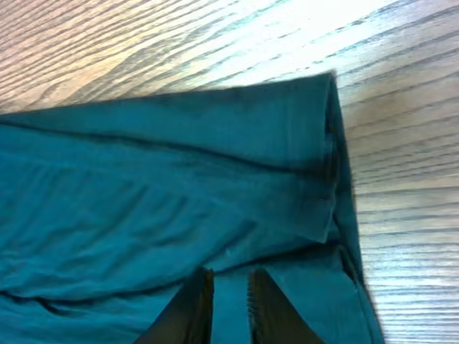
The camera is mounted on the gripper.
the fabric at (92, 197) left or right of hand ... left
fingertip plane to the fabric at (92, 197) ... 15.2 cm
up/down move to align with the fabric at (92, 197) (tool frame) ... 5.6 cm down
